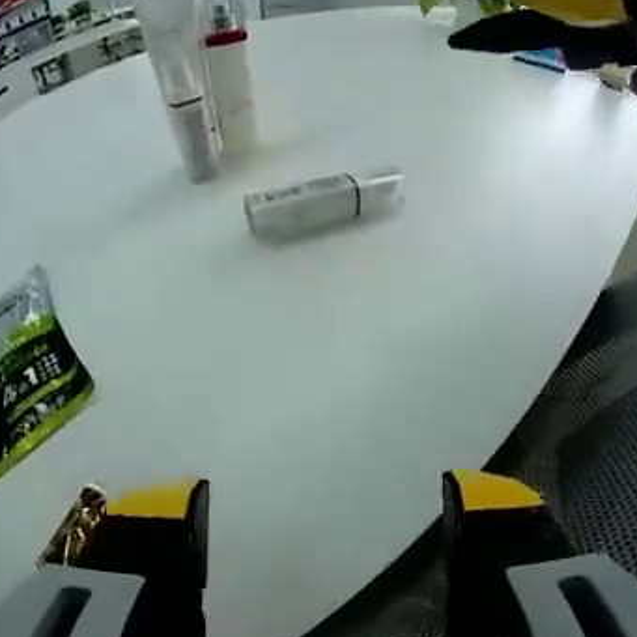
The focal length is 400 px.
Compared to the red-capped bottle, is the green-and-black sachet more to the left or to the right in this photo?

left

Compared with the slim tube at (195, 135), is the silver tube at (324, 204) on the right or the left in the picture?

right

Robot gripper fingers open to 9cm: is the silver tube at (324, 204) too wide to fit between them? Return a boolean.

false

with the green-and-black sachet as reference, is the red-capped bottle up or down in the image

up

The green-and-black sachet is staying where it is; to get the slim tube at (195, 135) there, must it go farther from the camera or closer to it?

closer

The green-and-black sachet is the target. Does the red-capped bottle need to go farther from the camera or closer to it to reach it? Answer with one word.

closer

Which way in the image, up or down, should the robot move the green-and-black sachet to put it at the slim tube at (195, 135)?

up

